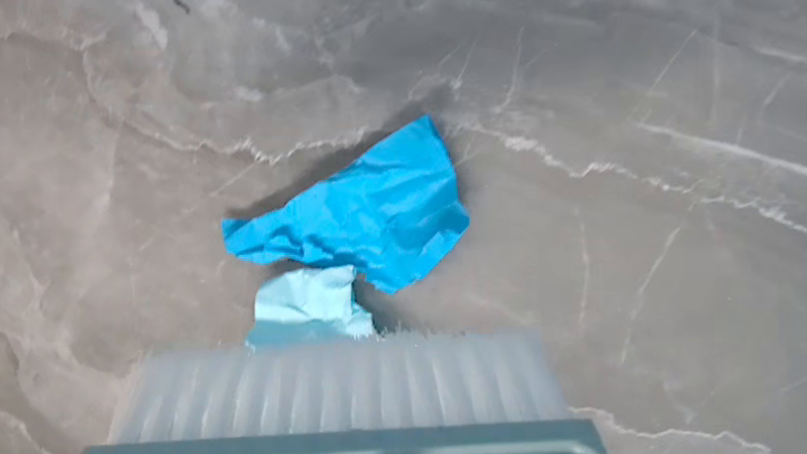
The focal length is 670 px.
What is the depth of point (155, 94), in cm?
30.0
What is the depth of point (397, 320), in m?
0.266
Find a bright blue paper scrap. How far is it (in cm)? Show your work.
Position in the image: (383, 218)
Edge pixels: (327, 179), (385, 291)
Span in pixels = sqrt((385 - 327)^2 + (291 - 179)^2) = 126 px
True span ≈ 4.7 cm
Depth = focal length * true span / span in pixels = 670 * 4.7 / 126 = 25.0 cm
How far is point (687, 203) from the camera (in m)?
0.238
